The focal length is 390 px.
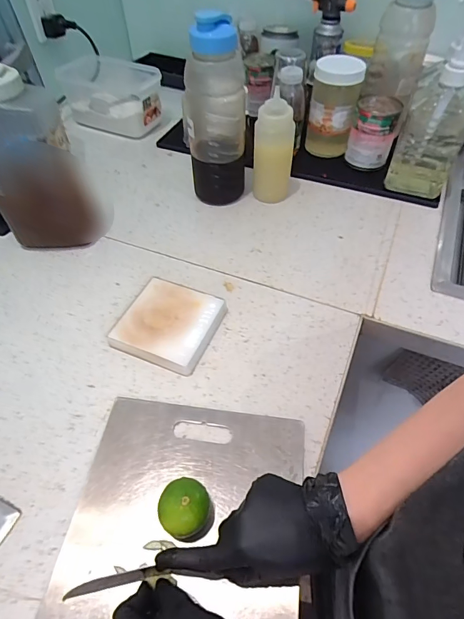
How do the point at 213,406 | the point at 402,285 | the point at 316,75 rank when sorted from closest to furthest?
1. the point at 213,406
2. the point at 402,285
3. the point at 316,75

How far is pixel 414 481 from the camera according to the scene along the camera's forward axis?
0.305 meters

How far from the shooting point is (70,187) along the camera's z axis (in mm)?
571

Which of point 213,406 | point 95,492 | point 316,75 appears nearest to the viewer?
point 95,492

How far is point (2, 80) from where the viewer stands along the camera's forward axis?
0.458 metres

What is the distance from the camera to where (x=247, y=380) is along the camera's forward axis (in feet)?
1.602

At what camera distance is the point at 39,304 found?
1.831ft

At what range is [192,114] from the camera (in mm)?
584

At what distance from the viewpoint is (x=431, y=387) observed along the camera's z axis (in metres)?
0.630

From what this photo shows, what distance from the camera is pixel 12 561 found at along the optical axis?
0.368 metres

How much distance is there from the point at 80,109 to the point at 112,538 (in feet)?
2.745

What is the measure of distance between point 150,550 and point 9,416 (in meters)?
0.231

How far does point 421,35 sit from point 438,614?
83.3 centimetres

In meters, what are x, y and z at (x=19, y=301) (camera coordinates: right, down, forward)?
(-0.308, -0.011, 0.560)

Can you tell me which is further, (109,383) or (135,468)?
(109,383)

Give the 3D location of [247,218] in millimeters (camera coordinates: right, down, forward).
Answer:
(27, -160, 678)

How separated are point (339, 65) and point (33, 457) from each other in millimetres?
762

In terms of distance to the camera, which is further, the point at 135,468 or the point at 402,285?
the point at 402,285

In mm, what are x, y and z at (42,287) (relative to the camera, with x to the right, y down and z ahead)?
(-285, -32, 580)

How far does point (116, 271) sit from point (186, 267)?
0.359 feet

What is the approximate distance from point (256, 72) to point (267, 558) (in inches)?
33.53

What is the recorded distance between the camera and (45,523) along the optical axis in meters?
0.388

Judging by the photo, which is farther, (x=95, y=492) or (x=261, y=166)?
(x=261, y=166)
